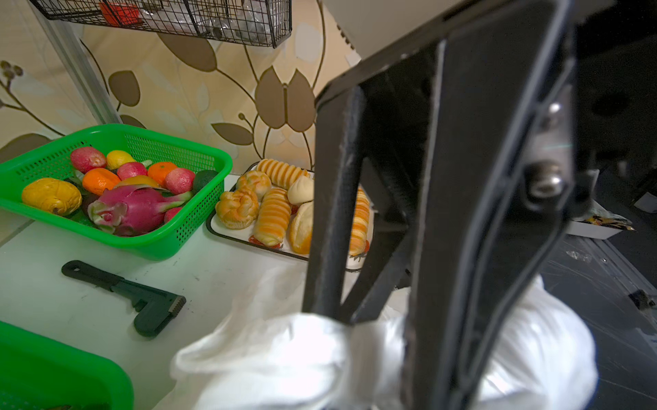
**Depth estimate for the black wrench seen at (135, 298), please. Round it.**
35 cm

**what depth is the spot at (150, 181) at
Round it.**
47 cm

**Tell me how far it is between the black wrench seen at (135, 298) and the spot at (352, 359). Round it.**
43 cm

